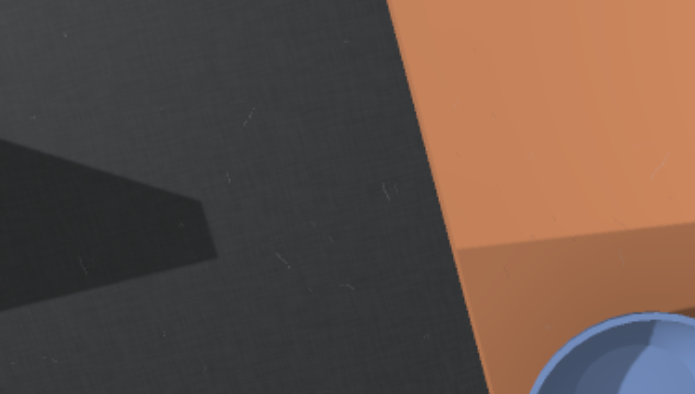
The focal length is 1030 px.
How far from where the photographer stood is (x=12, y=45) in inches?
49.26

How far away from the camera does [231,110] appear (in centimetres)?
124.1

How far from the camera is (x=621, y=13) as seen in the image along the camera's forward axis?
41.0cm

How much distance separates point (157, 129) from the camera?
125.5 cm

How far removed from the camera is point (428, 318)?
1.27 metres

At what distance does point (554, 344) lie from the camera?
443 millimetres

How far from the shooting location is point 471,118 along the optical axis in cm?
42.5

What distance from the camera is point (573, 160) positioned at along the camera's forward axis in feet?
1.39

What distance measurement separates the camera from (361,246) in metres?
1.26
